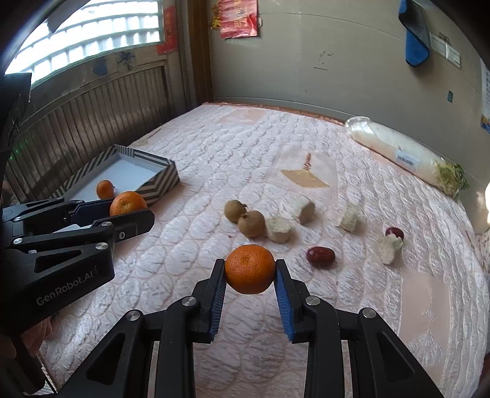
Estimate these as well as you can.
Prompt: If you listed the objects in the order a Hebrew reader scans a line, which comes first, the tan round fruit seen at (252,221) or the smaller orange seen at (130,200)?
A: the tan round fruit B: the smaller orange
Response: A

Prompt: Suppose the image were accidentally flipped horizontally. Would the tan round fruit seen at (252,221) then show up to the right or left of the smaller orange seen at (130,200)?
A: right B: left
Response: B

